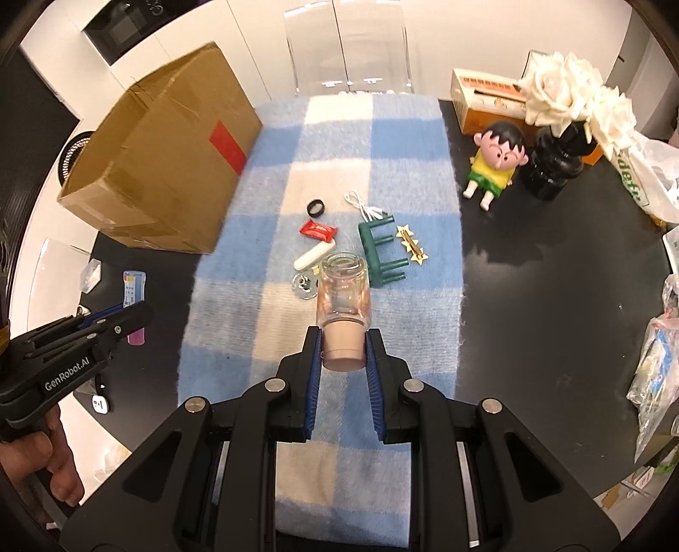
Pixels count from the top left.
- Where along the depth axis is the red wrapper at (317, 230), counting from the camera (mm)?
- About 344 millimeters.
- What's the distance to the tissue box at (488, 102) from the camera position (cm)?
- About 32.3 centimeters.
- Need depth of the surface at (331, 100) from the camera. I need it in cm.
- About 45.2 centimeters.
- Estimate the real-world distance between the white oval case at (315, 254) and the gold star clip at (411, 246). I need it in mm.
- About 125 millimeters.
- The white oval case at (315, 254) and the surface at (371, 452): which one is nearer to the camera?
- The surface at (371, 452).
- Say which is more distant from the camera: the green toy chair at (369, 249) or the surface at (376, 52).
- The surface at (376, 52).
